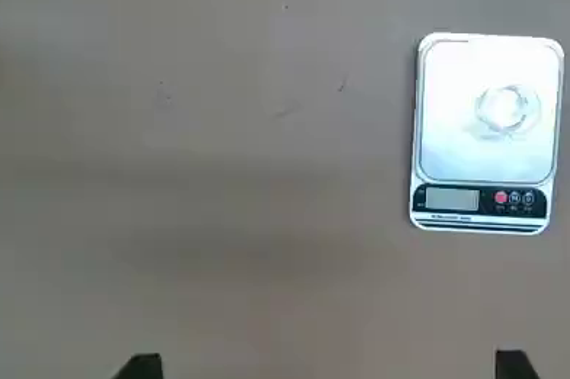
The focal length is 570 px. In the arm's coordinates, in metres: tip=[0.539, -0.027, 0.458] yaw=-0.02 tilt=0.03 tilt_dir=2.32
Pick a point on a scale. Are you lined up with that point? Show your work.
Scale: pixel (487, 89)
Spot straight below the gripper: (367, 169)
Error right in the picture ≈ 0.120 m
Error up in the picture ≈ 0.083 m
Picture right, in the arm's axes = (cos(yaw), sin(yaw)) = (cos(-0.02), sin(-0.02)) = (1.000, -0.020)
Picture up, in the arm's axes = (-sin(yaw), cos(yaw)) = (0.020, 1.000)
Move = error right × picture right + error up × picture up = 0.120 × (1.000, -0.020) + 0.083 × (0.020, 1.000) = (0.122, 0.081) m
Goal = tip + move = (0.539, -0.027) + (0.122, 0.081) = (0.661, 0.054) m
Distance to move = √(0.122² + 0.081²) = 0.146 m
Lined up (within 0.02 m)? 0.146 ≥ 0.02, so no
